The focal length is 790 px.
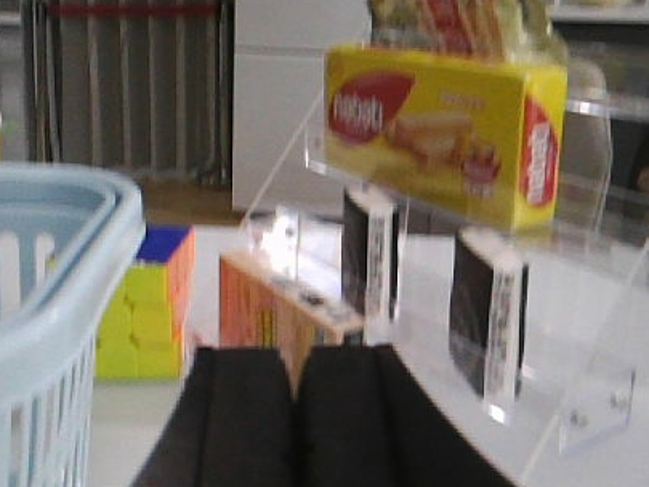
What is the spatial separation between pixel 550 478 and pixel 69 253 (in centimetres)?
34.2

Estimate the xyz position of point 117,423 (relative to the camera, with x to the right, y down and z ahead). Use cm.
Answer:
(-13.9, 12.0, 53.3)

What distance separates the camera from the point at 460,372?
17.84 inches

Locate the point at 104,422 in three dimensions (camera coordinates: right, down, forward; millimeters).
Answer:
(-148, 120, 535)

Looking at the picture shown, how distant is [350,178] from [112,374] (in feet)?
0.74

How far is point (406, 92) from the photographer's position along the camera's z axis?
0.53 metres

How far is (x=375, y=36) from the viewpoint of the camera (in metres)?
0.60

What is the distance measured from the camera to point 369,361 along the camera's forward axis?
11.3 cm

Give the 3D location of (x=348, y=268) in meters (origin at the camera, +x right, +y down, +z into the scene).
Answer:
(0.016, 0.016, 0.531)

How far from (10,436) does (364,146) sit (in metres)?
0.37

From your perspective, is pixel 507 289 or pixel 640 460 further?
pixel 640 460

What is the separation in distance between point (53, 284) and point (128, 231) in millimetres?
72

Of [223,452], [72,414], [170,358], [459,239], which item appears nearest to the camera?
[223,452]

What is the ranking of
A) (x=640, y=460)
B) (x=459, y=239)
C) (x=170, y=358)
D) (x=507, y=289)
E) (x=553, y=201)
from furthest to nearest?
(x=170, y=358) → (x=640, y=460) → (x=553, y=201) → (x=459, y=239) → (x=507, y=289)

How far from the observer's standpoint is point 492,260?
41.6 cm

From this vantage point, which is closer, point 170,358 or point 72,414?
point 72,414

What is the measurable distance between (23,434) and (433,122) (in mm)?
329

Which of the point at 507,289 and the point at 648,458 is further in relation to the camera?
the point at 648,458

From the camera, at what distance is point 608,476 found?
1.668 feet

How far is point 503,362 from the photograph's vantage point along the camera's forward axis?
1.409ft

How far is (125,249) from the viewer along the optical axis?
0.33 metres

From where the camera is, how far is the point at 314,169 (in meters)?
0.63
